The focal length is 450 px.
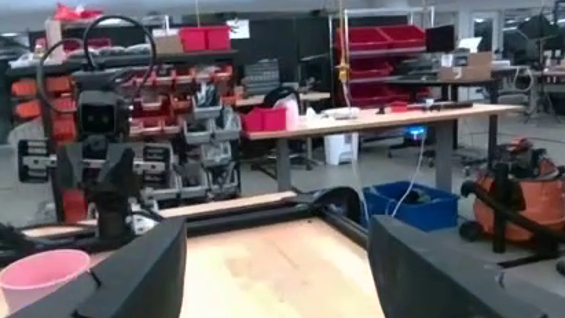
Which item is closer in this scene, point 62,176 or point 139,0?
point 62,176

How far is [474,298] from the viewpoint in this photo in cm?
7.0

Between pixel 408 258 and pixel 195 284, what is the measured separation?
0.541 meters

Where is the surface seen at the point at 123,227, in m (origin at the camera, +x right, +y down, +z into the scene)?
(-0.263, 0.113, 0.707)

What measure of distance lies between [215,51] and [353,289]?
6.223ft

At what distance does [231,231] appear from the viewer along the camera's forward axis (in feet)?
2.545

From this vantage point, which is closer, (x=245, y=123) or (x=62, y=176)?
(x=62, y=176)

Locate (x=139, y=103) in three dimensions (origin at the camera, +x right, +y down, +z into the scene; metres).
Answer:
(-0.764, -0.292, 2.297)

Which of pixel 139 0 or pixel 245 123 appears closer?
pixel 245 123

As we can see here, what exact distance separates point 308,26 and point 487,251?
116.79 inches

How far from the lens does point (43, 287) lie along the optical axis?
1.163 feet

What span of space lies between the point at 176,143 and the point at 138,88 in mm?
362

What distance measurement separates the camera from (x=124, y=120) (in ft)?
1.908

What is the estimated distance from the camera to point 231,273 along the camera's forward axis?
621 millimetres

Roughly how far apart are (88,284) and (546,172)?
2.813 m

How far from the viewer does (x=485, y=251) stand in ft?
8.367

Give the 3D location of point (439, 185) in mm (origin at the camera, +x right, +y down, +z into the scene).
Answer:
(1088, 184, 3280)

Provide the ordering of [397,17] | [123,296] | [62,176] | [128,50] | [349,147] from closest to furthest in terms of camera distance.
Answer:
[123,296] < [62,176] < [128,50] < [349,147] < [397,17]

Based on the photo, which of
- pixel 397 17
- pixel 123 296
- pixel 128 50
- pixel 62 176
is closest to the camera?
pixel 123 296

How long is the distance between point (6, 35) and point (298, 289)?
5.777 meters

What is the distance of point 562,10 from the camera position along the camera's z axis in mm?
5098

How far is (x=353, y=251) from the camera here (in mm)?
689

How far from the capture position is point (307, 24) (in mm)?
4688
